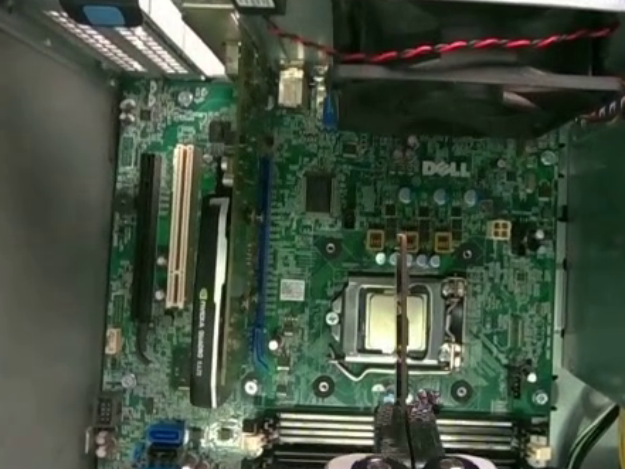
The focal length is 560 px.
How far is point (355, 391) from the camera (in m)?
0.305
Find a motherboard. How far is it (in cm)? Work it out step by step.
Pixel: (260, 216)
Opposite edges: (109, 287), (554, 298)
Span in the image = sqrt((554 - 109)^2 + (298 - 287)^2) = 445 px
Physical span ≈ 24.3 cm
Depth = focal length * physical span / span in the image = 560 * 24.3 / 445 = 30.6 cm
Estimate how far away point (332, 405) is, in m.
0.304
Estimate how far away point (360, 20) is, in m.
0.173
